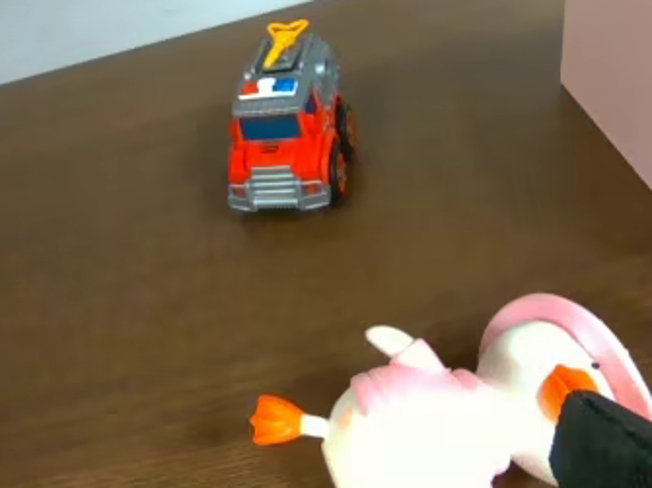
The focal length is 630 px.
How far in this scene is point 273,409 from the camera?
21.5 cm

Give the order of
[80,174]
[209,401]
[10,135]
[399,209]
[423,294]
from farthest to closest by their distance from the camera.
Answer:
[10,135] → [80,174] → [399,209] → [423,294] → [209,401]

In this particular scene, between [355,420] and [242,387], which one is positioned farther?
[242,387]

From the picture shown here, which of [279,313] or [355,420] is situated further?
[279,313]

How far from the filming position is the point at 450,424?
0.201 metres

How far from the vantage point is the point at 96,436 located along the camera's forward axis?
0.885 ft

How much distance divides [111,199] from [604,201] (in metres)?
0.284

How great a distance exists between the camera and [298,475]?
9.57 inches

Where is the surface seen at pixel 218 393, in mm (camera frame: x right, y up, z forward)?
(-47, -65, 276)

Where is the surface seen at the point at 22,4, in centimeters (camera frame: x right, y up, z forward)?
(-27.3, 21.5, 53.0)

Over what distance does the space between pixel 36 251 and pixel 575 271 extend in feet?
0.977

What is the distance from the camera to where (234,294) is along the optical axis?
0.318 m

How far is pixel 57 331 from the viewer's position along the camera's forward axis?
32.0 cm

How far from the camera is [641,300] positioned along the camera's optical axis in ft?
0.907

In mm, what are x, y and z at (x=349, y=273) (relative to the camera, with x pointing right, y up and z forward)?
(11, -14, 316)

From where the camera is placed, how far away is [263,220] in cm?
35.6

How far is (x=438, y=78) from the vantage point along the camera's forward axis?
43.2cm

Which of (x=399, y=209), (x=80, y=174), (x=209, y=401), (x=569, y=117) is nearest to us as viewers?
(x=209, y=401)

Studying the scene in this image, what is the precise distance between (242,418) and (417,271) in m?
0.108

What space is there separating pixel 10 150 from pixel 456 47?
34.8 centimetres

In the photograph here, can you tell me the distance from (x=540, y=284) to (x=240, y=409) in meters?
0.142

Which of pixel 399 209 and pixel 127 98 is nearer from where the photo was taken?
pixel 399 209

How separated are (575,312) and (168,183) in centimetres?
26.2
